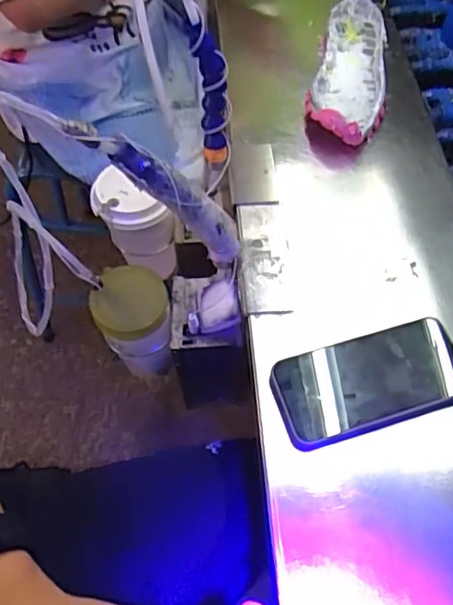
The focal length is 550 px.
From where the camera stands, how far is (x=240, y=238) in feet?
1.821

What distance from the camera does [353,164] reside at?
62.9 cm

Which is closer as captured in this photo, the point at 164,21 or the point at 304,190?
the point at 304,190

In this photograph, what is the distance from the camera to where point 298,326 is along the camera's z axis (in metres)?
0.507

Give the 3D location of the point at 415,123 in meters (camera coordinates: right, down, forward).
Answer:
(0.228, -0.215, 0.655)

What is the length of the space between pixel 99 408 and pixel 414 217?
3.007ft

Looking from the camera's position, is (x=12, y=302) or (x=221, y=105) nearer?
(x=221, y=105)

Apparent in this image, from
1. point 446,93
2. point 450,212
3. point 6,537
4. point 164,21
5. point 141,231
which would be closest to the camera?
point 6,537

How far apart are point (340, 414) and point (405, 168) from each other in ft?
1.005

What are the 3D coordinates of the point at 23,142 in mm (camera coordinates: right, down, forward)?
(-317, -252, 919)

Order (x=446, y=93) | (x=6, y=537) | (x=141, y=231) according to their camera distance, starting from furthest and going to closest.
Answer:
(x=446, y=93)
(x=141, y=231)
(x=6, y=537)

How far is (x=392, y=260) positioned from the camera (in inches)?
21.26

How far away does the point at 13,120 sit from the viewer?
35.08 inches

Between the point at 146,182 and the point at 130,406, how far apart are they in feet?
2.921

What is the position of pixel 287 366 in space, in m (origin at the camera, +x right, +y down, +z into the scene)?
(0.053, 0.054, 0.460)

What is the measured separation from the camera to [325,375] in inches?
17.97

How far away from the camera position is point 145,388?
126.0 cm

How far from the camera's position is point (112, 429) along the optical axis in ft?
4.165

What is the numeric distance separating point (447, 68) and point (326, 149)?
0.306m

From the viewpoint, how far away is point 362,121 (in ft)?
2.066

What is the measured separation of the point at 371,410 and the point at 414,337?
80 mm

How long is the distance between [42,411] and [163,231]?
811 mm

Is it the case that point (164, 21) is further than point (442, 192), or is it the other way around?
point (164, 21)
